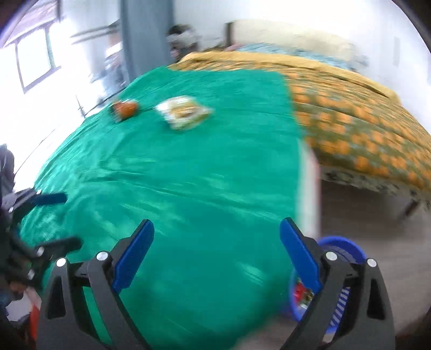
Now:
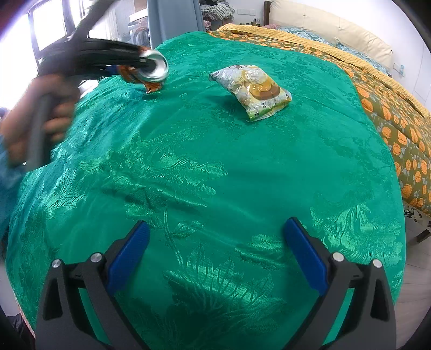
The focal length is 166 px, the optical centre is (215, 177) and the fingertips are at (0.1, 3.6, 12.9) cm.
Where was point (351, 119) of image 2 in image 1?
[270, 114]
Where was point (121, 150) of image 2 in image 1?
[104, 159]
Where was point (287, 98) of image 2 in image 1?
[204, 113]
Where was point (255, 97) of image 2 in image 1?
[180, 117]
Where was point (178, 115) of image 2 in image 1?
[137, 136]
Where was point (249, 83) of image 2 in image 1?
[176, 109]
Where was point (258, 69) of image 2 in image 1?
[186, 98]
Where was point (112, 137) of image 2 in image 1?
[99, 153]
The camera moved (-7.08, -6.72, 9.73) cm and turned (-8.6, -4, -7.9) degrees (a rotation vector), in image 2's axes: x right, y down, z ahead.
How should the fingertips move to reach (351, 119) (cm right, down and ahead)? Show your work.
Match in image 1: (270, 114)
Lens distortion: too large to triangulate
Depth: about 18.9 cm
Right of the camera: about 22.1 cm
Down from the camera: about -9.4 cm
Offset = (right, down, depth) - fingertips = (22.1, -9.4, 18.9) - (0.1, 3.6, 12.9) = (22.0, -13.0, 6.0) cm
Between the fingers? no
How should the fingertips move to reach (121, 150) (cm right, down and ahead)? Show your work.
Match in image 1: (104, 159)
Lens distortion: too large to triangulate
Depth: about 15.6 cm
Right of the camera: about -10.2 cm
Down from the camera: about -2.9 cm
Offset = (right, down, depth) - fingertips = (-10.2, -2.9, 15.6) - (0.1, 3.6, 12.9) = (-10.3, -6.5, 2.7) cm
Between the fingers? no
